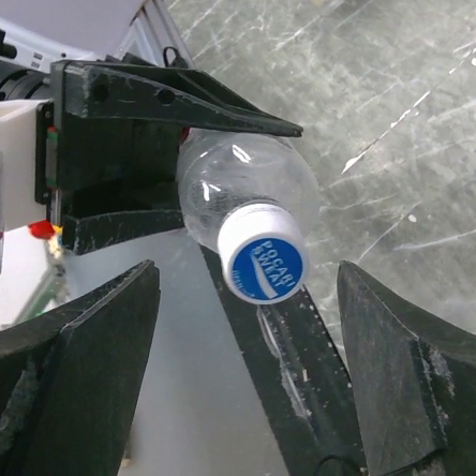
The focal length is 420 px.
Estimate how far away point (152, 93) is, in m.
0.201
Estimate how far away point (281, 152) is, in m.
0.186
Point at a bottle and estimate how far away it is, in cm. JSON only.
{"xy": [249, 196], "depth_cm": 17.1}
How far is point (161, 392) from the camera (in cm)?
59.2
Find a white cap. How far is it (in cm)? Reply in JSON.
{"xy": [261, 242], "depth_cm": 13.5}
